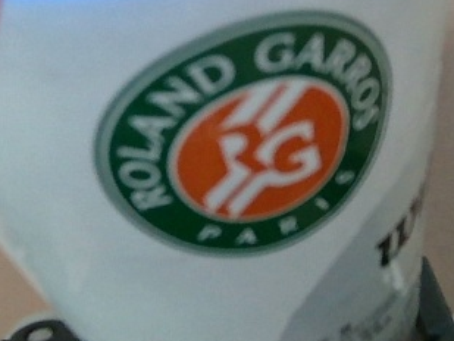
Width-wise, the round green-orange logo at (240,140) comes in at 3 cm.
The z-distance from the camera to the round green-orange logo at (240,140) is 6 cm.
